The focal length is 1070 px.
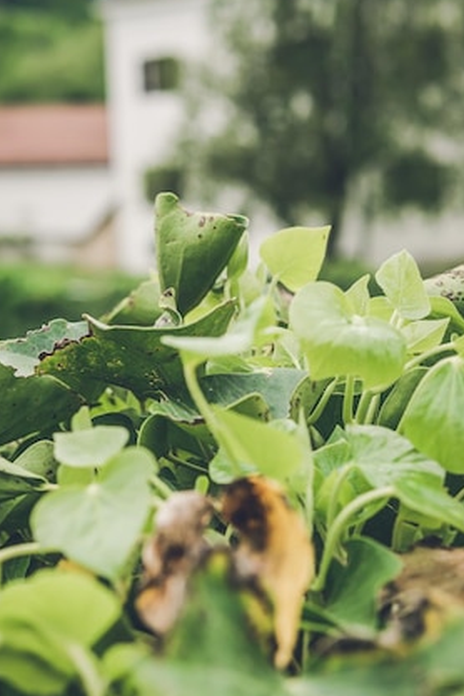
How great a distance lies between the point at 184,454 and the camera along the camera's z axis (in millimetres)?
557

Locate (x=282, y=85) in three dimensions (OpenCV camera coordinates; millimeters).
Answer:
(655, -3381, 13966)

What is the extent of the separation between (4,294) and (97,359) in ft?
33.7

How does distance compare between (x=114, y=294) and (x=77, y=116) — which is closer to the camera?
(x=114, y=294)

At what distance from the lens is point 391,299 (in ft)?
1.81

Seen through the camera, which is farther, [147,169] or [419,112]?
[147,169]

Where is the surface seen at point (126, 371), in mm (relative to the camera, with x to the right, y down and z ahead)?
(-55, 12, 548)

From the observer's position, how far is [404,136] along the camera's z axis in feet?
47.3

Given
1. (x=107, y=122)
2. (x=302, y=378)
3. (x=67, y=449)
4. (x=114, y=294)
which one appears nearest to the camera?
(x=67, y=449)

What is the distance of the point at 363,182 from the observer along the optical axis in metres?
14.9

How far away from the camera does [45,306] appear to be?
34.0ft

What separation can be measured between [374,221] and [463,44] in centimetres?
257

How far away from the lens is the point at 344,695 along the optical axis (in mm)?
325

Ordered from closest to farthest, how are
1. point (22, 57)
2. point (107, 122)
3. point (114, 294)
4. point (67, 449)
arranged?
point (67, 449) → point (114, 294) → point (107, 122) → point (22, 57)

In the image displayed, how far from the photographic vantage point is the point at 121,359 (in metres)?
0.54

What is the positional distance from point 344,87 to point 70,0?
1481 inches

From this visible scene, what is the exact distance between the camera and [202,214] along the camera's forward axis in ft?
1.87

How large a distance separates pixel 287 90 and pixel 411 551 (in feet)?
45.9

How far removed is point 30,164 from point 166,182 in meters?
10.4

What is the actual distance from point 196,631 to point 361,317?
203 mm

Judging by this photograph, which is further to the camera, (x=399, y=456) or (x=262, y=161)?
(x=262, y=161)

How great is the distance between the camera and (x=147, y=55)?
19.5 meters

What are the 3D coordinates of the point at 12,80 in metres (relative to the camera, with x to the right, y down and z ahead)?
(-7.97, -9.68, 38.94)
